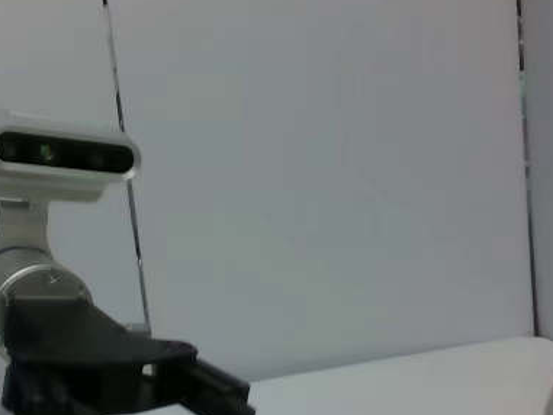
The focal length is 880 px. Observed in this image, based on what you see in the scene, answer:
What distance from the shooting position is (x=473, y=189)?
0.904 m

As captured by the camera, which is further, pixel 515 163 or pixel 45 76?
pixel 515 163

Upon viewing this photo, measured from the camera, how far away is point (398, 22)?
0.857 metres

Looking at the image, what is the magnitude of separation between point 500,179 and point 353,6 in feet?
0.760

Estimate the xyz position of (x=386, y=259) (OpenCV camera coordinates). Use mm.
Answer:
(111, 52, 895)

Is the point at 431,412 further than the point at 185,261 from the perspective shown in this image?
No

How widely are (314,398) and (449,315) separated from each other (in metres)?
0.194

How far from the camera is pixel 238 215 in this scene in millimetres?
852

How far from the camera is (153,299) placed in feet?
2.774

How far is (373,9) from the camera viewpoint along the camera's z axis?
2.786 feet

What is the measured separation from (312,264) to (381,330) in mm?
103

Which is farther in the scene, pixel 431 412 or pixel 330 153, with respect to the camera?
pixel 330 153

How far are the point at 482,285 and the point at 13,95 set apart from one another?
1.652 feet

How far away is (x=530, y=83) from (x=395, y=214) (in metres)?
0.181

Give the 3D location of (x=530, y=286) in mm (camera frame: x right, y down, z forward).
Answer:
(263, 83, 935)

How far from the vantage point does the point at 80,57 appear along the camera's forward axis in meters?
0.790

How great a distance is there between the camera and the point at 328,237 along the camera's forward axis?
87.7 centimetres

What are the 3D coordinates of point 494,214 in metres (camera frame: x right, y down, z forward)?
(0.221, 0.007, 0.914)

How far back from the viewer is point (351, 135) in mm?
865

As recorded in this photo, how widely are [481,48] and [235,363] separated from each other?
393 mm

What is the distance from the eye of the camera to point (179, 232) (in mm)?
841
